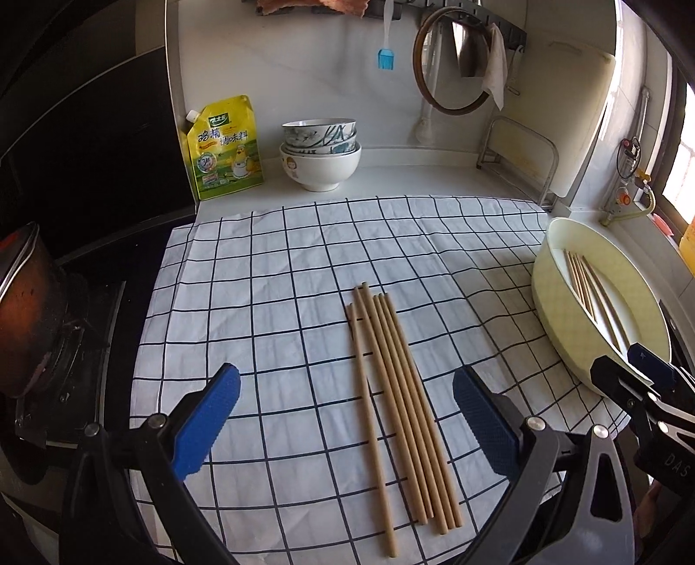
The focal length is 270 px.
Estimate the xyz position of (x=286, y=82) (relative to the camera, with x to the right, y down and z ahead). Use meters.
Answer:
(-0.106, -0.369, 0.354)

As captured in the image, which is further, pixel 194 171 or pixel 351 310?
pixel 194 171

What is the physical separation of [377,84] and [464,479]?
60.6cm

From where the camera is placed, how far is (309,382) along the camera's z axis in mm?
219

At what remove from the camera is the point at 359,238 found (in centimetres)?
34.8

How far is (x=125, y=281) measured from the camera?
0.28 m

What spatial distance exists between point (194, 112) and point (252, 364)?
42.3cm

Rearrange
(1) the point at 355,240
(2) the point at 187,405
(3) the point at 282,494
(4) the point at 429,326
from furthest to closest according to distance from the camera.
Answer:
(1) the point at 355,240, (4) the point at 429,326, (3) the point at 282,494, (2) the point at 187,405

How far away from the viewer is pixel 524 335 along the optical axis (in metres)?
0.26

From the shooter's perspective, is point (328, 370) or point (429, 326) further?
point (429, 326)

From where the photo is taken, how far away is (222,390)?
0.303ft

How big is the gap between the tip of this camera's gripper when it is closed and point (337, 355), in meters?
0.11

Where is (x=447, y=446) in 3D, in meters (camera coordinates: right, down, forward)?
(0.084, 0.129, 0.183)

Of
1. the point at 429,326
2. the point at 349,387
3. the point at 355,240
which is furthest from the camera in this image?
the point at 355,240

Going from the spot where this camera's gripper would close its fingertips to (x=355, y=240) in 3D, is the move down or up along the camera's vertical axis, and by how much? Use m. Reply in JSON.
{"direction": "up", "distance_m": 0.102}

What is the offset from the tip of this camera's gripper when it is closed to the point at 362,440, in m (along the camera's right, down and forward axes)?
(0.012, 0.084, 0.057)

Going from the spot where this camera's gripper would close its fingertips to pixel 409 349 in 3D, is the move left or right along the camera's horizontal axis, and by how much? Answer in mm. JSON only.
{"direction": "right", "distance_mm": 60}

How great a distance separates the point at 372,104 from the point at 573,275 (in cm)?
47.5

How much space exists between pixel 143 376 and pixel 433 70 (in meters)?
0.68

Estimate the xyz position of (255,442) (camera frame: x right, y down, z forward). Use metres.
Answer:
(-0.073, 0.120, 0.179)

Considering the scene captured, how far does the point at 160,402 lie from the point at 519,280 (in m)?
0.45

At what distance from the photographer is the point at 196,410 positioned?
72mm

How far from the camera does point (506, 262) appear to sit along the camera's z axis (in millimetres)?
342

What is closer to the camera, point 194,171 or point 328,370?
point 328,370

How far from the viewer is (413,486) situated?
15.9 cm

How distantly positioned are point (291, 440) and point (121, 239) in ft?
1.48

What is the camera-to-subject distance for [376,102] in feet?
1.41
